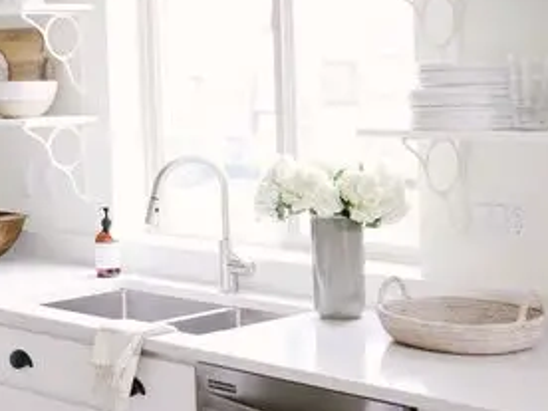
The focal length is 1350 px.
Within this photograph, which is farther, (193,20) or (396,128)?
(193,20)

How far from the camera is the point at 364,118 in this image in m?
3.53

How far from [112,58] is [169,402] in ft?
4.35

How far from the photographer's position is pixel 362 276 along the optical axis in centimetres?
310

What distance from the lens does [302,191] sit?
9.96 feet

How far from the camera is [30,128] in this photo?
4097 mm

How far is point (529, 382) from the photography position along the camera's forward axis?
8.32 feet

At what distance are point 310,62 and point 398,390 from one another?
4.48ft

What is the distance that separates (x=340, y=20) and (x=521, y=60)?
0.82 meters

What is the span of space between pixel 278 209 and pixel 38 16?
1290 mm

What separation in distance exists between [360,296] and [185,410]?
0.48m

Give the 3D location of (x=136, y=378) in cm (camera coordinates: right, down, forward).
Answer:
(-31, 38, 302)

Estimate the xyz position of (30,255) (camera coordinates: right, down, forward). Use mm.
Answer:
(-771, 159, 4263)

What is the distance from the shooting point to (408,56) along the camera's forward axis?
3427 millimetres

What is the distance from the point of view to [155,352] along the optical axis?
2975mm

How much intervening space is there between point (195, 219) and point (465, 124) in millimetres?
1320

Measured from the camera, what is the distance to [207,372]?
9.29ft

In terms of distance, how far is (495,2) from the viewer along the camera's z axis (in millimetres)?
3040

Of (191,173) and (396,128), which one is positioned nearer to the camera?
(396,128)

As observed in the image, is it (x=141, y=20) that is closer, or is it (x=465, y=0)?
(x=465, y=0)

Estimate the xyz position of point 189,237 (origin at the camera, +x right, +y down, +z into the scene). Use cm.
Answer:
(-25, 9, 398)
